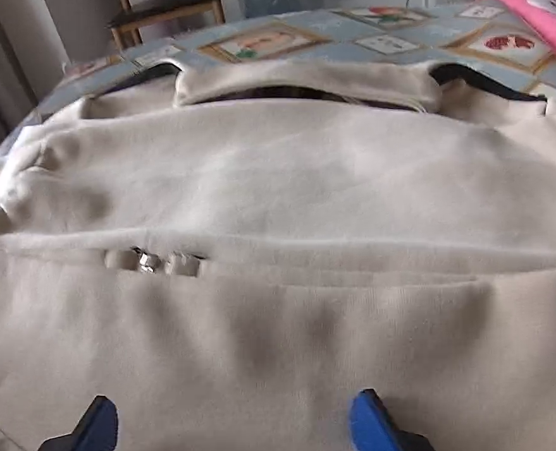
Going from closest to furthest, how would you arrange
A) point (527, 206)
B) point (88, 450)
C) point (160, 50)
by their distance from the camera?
point (88, 450)
point (527, 206)
point (160, 50)

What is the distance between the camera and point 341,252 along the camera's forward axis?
0.148 meters

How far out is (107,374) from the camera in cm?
12.8

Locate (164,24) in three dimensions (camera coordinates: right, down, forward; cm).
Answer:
(-49.3, -98.6, 162.8)

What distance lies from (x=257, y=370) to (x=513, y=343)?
89 mm

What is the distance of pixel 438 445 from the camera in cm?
9.9

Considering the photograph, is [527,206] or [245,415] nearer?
[245,415]

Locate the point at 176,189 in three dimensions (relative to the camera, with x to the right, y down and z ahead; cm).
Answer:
(-5.8, -2.2, 21.9)

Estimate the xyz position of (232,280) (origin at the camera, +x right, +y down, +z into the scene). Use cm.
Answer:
(-1.7, 2.0, 14.1)

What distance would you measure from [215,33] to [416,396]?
53.1cm

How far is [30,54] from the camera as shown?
137.3cm

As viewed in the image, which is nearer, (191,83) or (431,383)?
(431,383)

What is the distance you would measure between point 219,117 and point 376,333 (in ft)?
0.599

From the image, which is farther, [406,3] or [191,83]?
[406,3]

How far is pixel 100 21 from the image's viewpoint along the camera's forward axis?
1.524 m

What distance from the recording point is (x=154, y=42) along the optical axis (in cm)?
53.9

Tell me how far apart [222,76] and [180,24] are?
173.9 cm

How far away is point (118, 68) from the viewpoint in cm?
47.1

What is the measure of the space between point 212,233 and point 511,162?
16.6cm

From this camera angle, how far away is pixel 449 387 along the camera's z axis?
0.109m

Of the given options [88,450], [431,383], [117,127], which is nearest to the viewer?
[88,450]

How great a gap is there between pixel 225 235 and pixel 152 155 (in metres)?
0.117

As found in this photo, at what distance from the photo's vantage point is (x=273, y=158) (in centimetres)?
22.3
